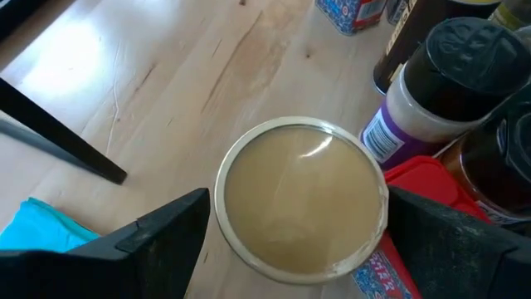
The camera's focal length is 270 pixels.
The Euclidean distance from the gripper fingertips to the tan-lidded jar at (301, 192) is 0.015 m.
